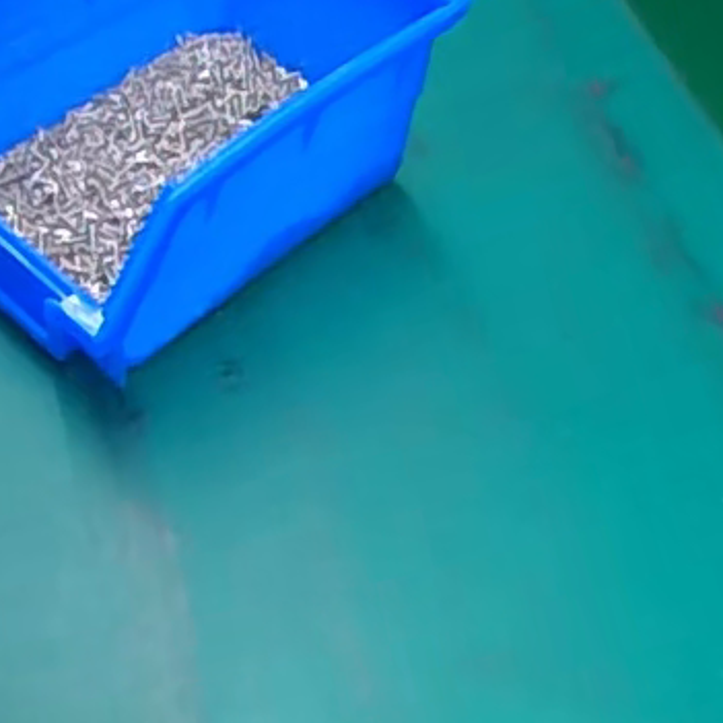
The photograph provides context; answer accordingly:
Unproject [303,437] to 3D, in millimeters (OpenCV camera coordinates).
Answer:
(-16, 21, 319)

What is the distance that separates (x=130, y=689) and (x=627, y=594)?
0.127m

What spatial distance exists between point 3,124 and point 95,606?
0.153 metres

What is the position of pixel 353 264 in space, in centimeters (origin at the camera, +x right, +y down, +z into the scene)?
(-0.3, -3.1, 36.0)

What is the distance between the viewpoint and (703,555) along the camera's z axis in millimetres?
308

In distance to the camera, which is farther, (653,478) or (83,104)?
(83,104)

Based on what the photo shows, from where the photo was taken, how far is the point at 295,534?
305 millimetres

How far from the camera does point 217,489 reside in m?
0.307

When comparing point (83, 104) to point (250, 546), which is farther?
point (83, 104)

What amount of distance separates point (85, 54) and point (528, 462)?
18.6cm

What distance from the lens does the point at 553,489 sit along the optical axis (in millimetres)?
315

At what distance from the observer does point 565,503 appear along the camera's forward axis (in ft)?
1.027

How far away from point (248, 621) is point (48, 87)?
0.177 m

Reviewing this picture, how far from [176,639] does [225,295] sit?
0.329 ft

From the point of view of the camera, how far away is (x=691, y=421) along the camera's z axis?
33.1cm

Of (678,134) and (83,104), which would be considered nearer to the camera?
(83,104)

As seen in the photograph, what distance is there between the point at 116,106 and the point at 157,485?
0.133 meters

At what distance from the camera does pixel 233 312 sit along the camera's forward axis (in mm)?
336

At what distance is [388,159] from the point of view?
1.181 feet

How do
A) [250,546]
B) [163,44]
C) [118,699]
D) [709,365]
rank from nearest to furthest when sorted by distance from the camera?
[118,699]
[250,546]
[709,365]
[163,44]

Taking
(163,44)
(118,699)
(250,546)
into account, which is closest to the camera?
(118,699)

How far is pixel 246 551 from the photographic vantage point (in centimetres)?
29.9

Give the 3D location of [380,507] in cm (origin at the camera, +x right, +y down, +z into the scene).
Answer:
(0.5, 3.9, 31.1)
